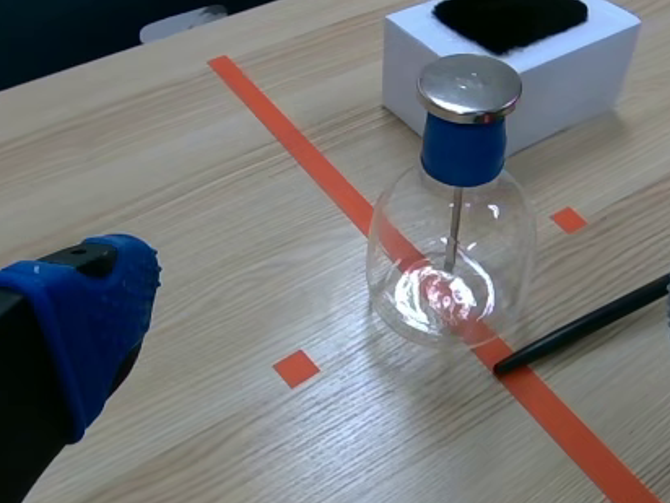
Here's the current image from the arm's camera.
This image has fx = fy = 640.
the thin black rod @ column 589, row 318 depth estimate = 36.5 cm
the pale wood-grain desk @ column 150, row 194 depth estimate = 46.8 cm
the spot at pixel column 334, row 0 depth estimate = 65.1 cm
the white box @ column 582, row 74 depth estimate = 46.3 cm
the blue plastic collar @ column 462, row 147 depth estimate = 28.7 cm
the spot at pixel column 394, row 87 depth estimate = 50.2 cm
